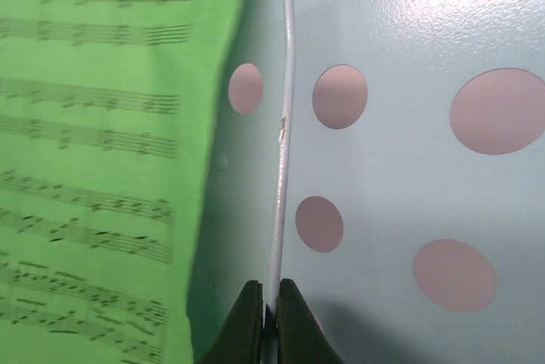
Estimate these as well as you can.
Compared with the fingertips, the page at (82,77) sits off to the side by 0.089 m to the left.
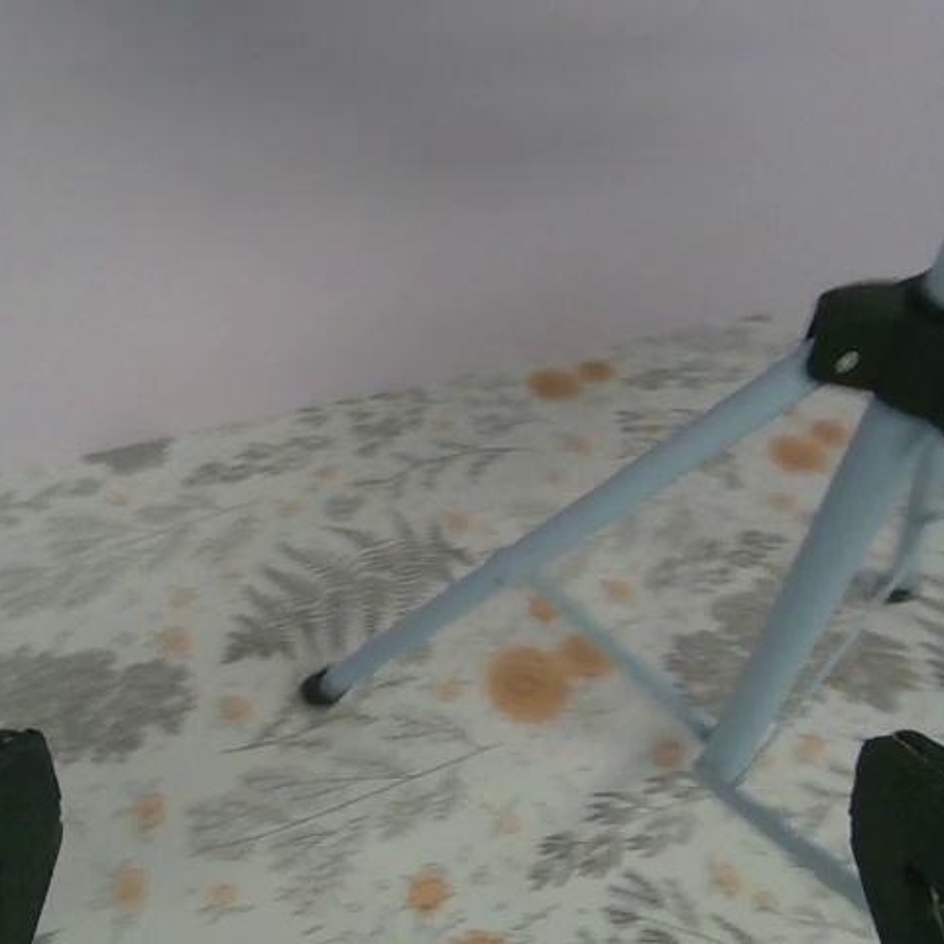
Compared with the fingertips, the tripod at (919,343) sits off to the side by 0.123 m to the right.
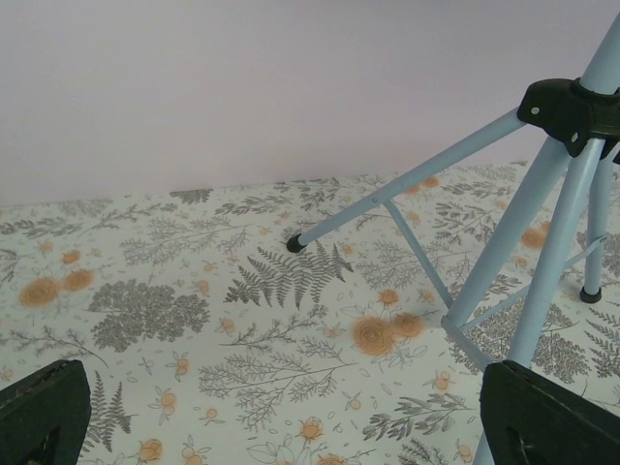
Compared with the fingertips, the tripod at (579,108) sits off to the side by 0.166 m to the right.
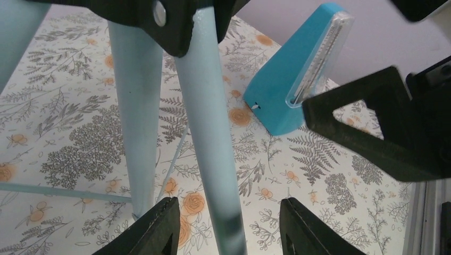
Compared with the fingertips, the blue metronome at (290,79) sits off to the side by 0.091 m to the right.
